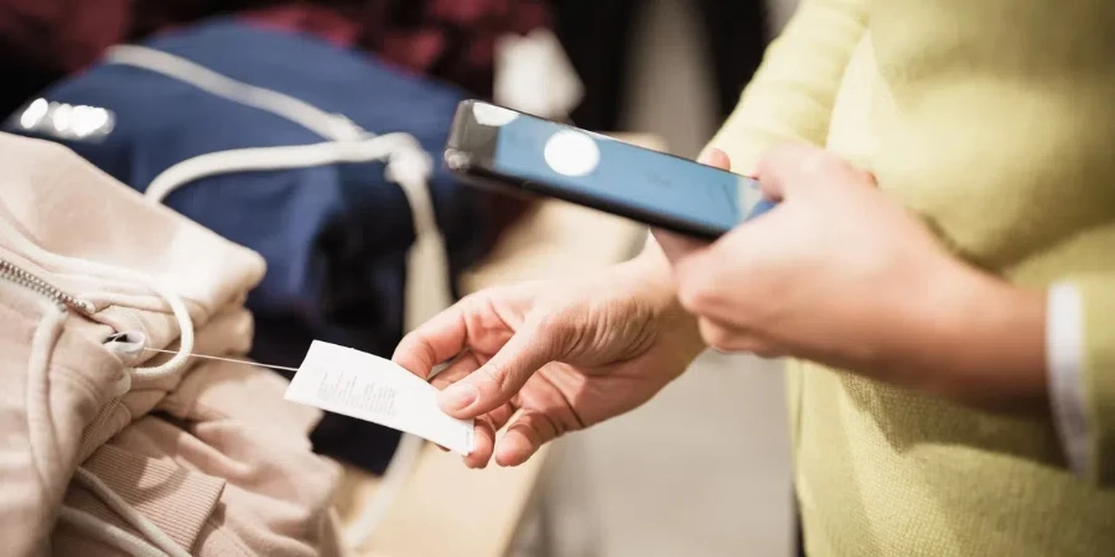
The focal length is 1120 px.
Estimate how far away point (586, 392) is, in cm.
58.3
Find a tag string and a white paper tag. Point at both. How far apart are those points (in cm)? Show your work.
Tag string: pixel (227, 359), depth ~ 52.6 cm
White paper tag: pixel (377, 395), depth ~ 49.0 cm
Difference in the image plane ~ 7.7 cm
Depth difference = 52.6 - 49.0 = 3.6 cm
Total distance = sqrt(difference in the image plane**2 + depth difference**2) = sqrt(7.7**2 + 3.6**2) = 8.5 cm
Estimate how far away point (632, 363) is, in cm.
57.7
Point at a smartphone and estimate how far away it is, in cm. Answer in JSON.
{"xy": [596, 172], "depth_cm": 44.3}
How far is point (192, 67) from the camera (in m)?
0.730
